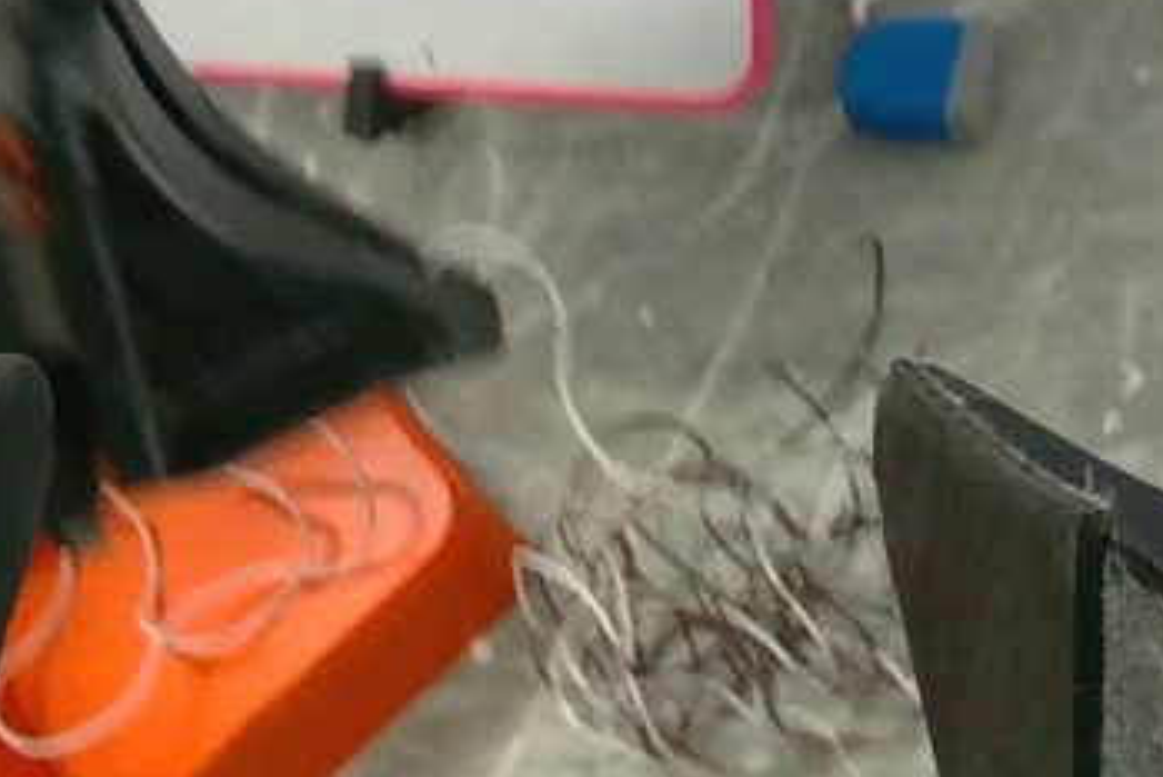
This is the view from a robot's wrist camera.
Question: Which direction, right or left, would a camera pan that heads toward the blue eraser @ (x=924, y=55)?
Answer: Right.

Question: If you stood behind the camera looking the way it points, which hand would be on the side of the blue eraser: left or right?
Answer: Right.

